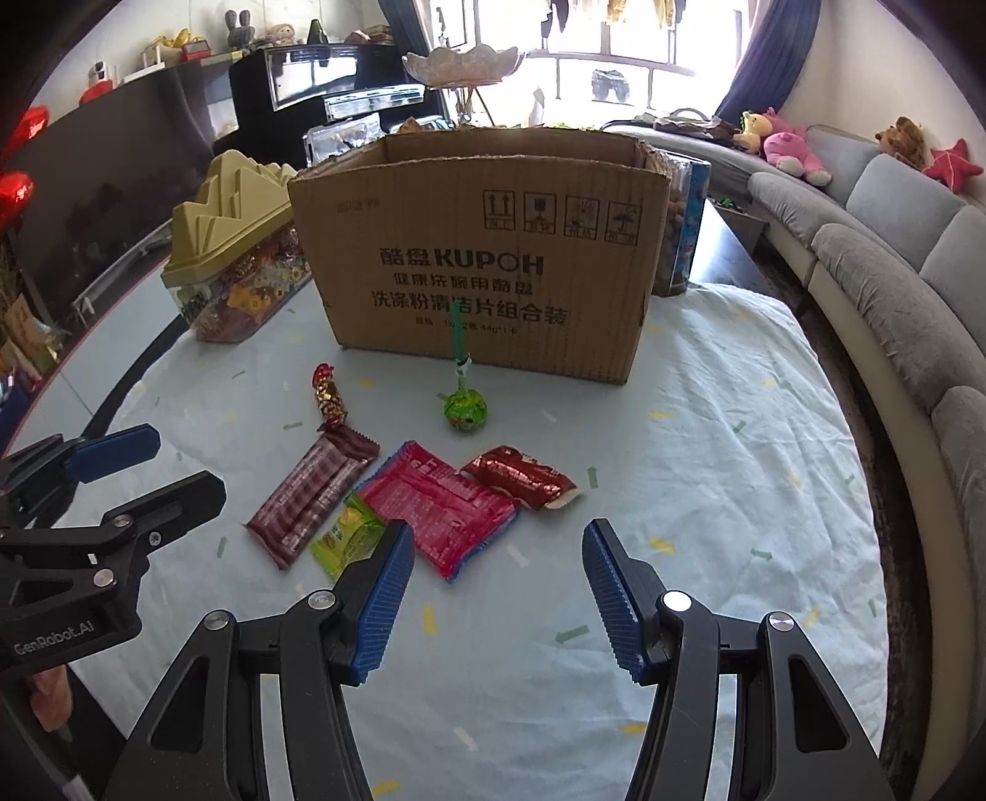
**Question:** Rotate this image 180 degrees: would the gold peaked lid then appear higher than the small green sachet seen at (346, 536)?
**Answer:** No.

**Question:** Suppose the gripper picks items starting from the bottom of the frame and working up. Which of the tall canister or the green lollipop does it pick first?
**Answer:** The green lollipop.

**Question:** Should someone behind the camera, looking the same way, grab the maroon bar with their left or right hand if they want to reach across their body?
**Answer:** Right.

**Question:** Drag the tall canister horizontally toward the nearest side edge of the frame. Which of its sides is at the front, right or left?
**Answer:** Right.

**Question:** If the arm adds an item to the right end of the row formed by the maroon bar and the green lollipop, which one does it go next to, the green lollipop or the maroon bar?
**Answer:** The green lollipop.

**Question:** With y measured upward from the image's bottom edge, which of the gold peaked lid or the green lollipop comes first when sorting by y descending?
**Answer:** The gold peaked lid.

